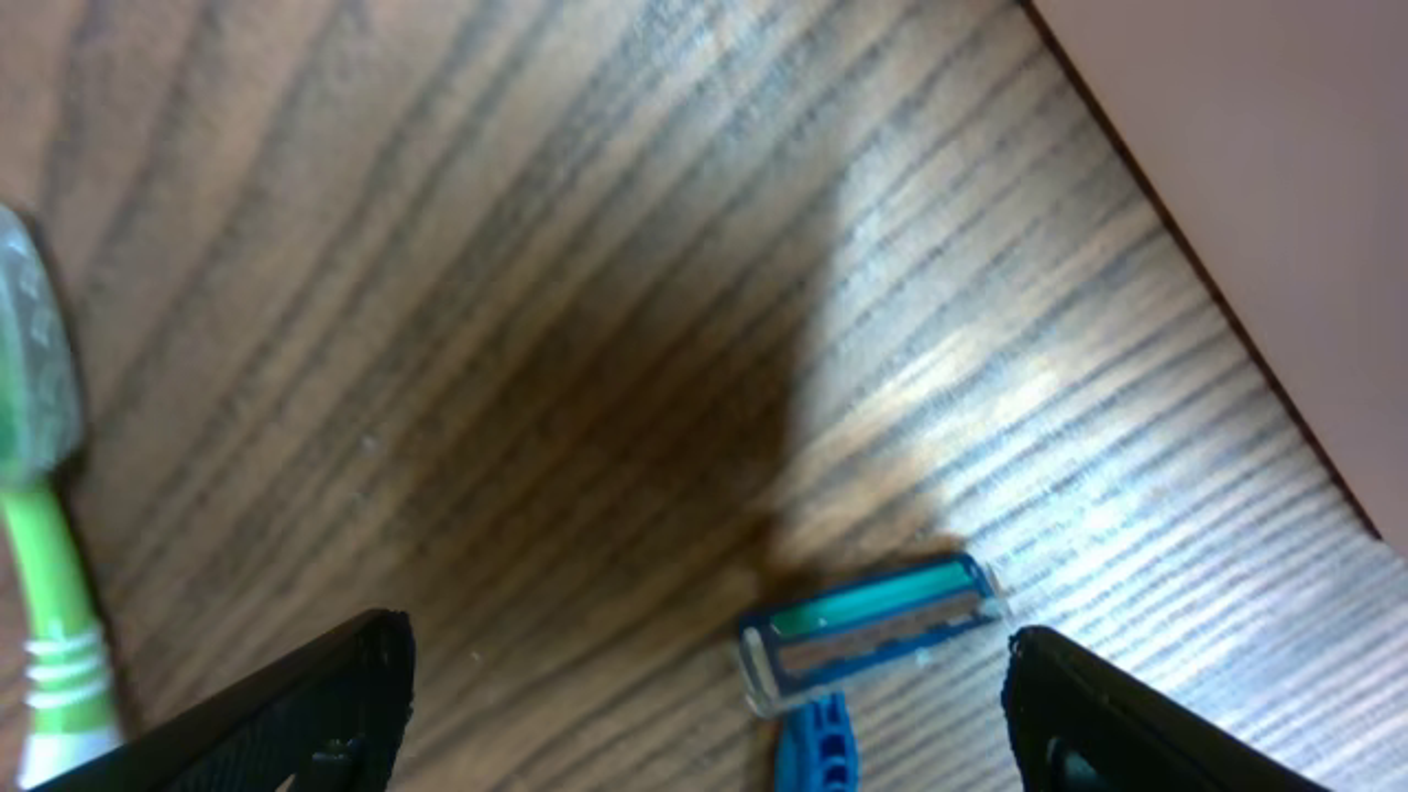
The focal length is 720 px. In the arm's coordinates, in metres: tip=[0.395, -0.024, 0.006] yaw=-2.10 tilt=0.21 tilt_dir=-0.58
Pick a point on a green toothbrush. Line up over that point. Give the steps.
Green toothbrush: at (75, 735)
Where the gripper would land: (700, 591)
Offset right in the image: about -0.091 m
Offset up in the image: about -0.017 m
Image right, in the arm's axes = (cos(yaw), sin(yaw)) = (cos(-2.10), sin(-2.10)) = (-0.505, -0.863)
Image up, in the arm's axes = (-sin(yaw), cos(yaw)) = (0.863, -0.505)
Move = offset right * image right + offset up * image up = -0.091 * (-0.505, -0.863) + (-0.017) * (0.863, -0.505) = (0.031, 0.087) m
Goal = tip + move = (0.395, -0.024) + (0.031, 0.087) = (0.426, 0.063) m
Distance to move = sqrt(0.031^2 + 0.087^2) = 0.092 m
Lined up before moving (within 0.02 m)? 0.092 >= 0.02, so no
